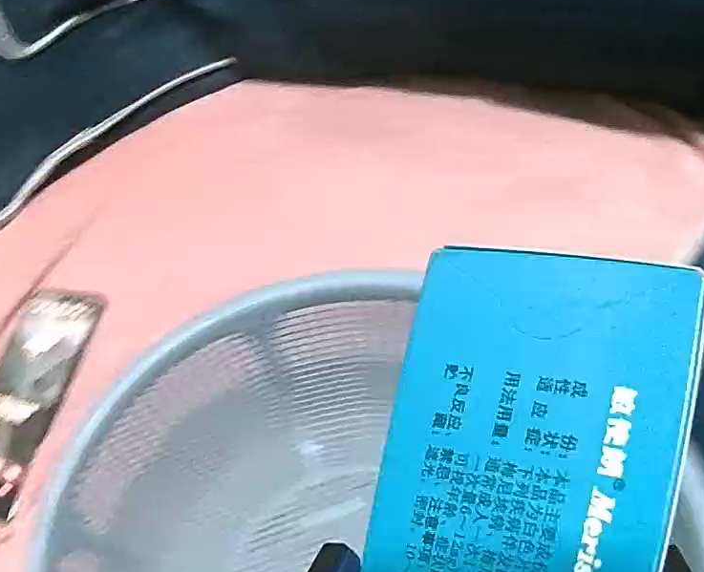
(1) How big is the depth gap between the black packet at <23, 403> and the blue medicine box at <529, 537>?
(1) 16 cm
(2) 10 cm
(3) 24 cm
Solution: 3
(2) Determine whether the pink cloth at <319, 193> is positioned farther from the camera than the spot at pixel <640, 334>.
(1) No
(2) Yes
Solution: 2
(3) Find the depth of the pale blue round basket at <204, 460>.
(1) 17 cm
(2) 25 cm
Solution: 2
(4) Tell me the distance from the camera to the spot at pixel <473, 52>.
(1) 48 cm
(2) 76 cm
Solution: 1
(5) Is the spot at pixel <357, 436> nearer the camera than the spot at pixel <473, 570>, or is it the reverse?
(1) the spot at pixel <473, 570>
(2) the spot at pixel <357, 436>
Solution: 1
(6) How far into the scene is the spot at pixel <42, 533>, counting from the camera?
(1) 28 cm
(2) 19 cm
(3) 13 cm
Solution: 2
